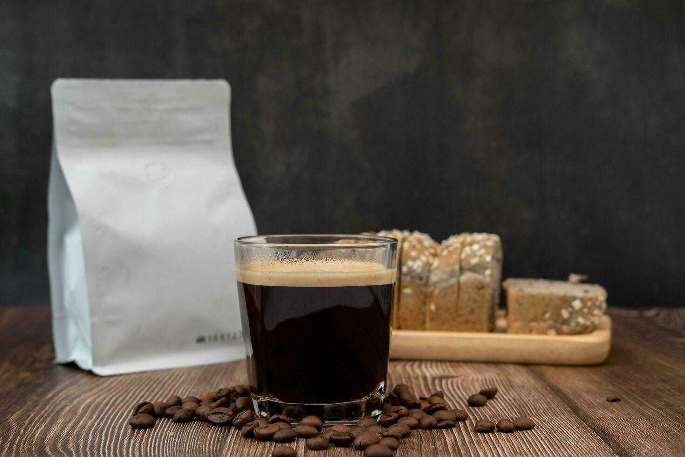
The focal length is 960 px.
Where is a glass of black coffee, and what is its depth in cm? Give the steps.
Position in the image: (317, 322)
Edges: (310, 235), (324, 421)
Span in the image = sqrt((324 - 310)**2 + (421 - 235)**2) = 187 px
Real span ~ 9.4 cm
Depth = focal length * real span / span in the image = 960 * 9.4 / 187 = 48.3 cm
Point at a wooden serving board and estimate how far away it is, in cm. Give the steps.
Position in the image: (505, 347)
Edges: (392, 344), (610, 347)
Span in the image = sqrt((610 - 392)**2 + (347 - 344)**2) = 218 px
Real span ~ 14.0 cm
Depth = focal length * real span / span in the image = 960 * 14.0 / 218 = 61.7 cm
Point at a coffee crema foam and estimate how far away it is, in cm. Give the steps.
Position in the image: (315, 274)
Edges: (236, 274), (394, 274)
Span in the image = 394 - 236 = 158 px
Real span ~ 7.9 cm
Depth = focal length * real span / span in the image = 960 * 7.9 / 158 = 48.0 cm
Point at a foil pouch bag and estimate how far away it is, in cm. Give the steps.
Position in the image: (144, 225)
Edges: (140, 81), (148, 369)
Span in the image = sqrt((148 - 140)**2 + (369 - 81)**2) = 288 px
Real span ~ 18.2 cm
Depth = focal length * real span / span in the image = 960 * 18.2 / 288 = 60.7 cm
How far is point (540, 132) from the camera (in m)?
0.786
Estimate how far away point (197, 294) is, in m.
0.611
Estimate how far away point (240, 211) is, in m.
0.632
